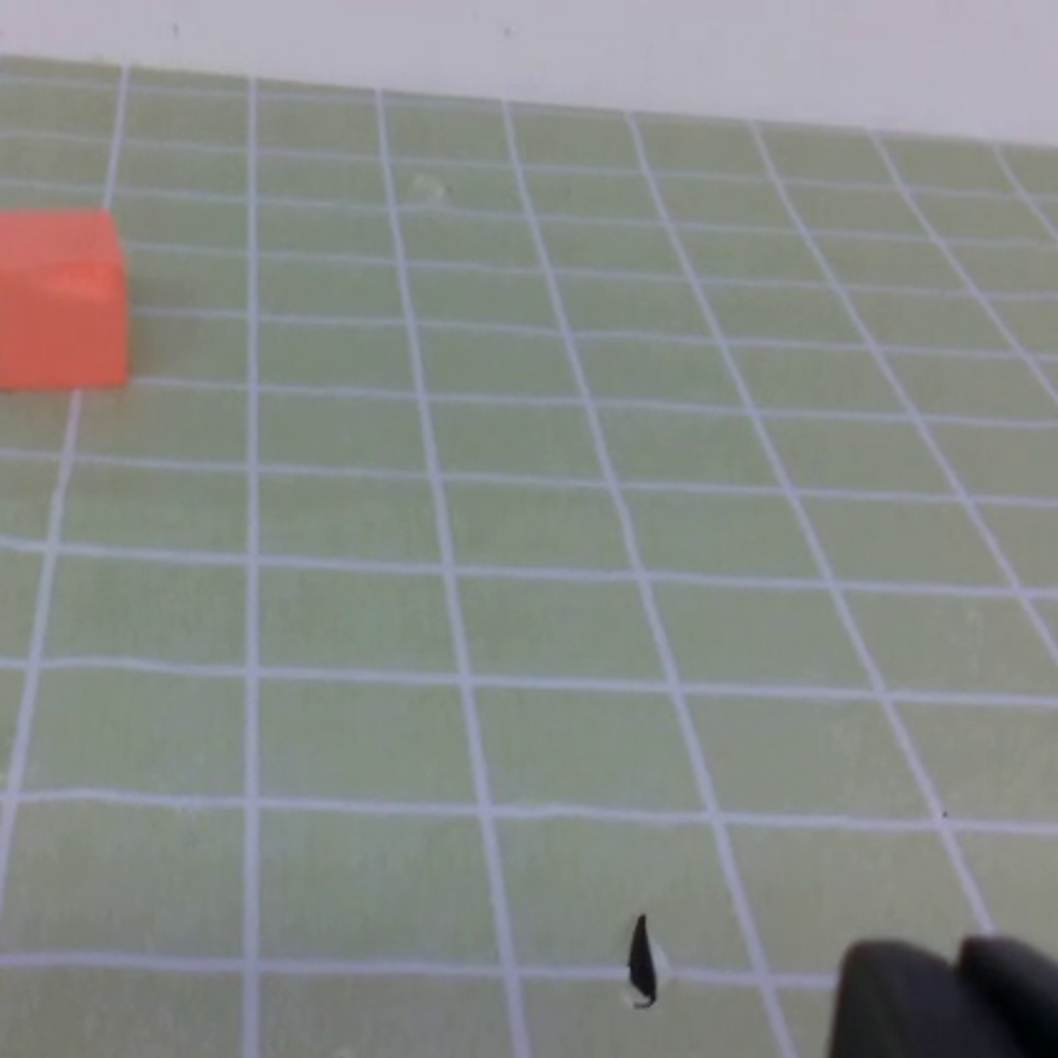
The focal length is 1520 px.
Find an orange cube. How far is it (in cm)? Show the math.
Position in the image: (54, 267)
Opposite edges: (50, 211), (60, 388)
Span in the image = sqrt((60 - 50)**2 + (388 - 211)**2) = 177 px
Real span ~ 4.9 cm
Distance from the camera = focal length * real span / span in the image = 1520 * 4.9 / 177 = 42.1 cm
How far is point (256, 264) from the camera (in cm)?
50.1
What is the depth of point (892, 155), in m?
0.609
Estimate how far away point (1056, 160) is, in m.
0.622
